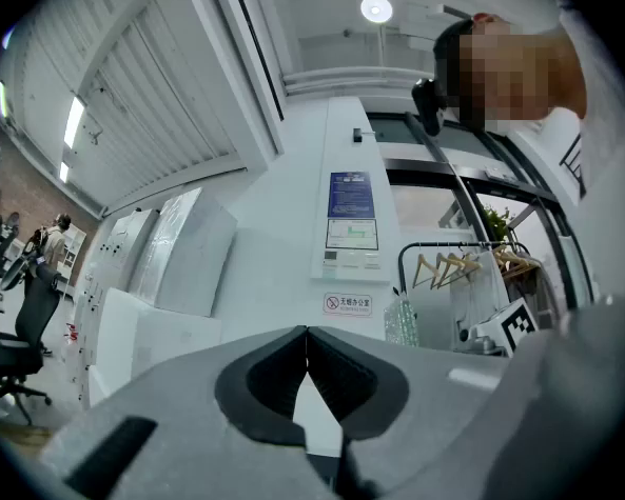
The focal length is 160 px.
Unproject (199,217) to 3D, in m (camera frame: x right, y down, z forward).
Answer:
(-0.609, -0.178, 0.739)

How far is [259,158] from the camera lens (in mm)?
1299

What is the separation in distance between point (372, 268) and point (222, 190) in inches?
60.06

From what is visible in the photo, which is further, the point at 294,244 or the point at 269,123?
the point at 269,123

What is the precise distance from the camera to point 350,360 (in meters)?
0.062

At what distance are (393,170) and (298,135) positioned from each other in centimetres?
116.0

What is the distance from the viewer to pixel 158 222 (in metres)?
0.748

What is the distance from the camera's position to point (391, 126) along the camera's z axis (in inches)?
96.09

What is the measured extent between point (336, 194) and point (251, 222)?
25.97 inches

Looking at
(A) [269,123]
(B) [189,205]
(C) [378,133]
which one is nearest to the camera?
(B) [189,205]

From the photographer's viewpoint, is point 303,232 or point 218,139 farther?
point 218,139

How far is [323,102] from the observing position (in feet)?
7.165

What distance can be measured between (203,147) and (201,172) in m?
0.285

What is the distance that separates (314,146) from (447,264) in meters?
1.538

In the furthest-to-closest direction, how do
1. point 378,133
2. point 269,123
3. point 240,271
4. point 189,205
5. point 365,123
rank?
1. point 378,133
2. point 365,123
3. point 269,123
4. point 240,271
5. point 189,205

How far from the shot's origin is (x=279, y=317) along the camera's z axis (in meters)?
0.800

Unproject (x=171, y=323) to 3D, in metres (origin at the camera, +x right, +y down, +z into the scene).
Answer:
(-0.584, 0.311, 0.489)

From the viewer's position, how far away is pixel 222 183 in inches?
57.85

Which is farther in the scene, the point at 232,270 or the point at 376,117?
the point at 376,117

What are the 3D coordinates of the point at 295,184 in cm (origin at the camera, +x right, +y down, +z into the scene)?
(-13.6, -53.7, 124.3)

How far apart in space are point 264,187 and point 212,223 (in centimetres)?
62.9

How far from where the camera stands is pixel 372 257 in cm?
83.5

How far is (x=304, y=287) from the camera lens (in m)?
0.860
